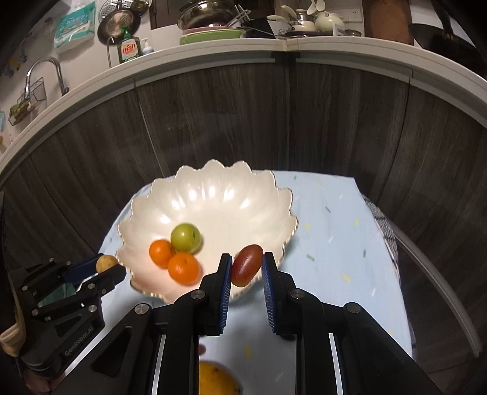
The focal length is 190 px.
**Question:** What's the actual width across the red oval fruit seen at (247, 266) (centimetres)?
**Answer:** Around 1.6 cm across.

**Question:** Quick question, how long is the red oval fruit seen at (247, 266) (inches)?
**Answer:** I'd put the red oval fruit seen at (247, 266) at 1.2 in.

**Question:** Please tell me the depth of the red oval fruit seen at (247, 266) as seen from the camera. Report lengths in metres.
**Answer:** Roughly 0.111 m.

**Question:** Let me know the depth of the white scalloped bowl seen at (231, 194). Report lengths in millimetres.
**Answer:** Looks like 361 mm.

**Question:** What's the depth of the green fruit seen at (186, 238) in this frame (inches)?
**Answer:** About 10.4 in from the camera.

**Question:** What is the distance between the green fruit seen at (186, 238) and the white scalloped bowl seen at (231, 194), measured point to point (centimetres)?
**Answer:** The distance is about 13.4 cm.

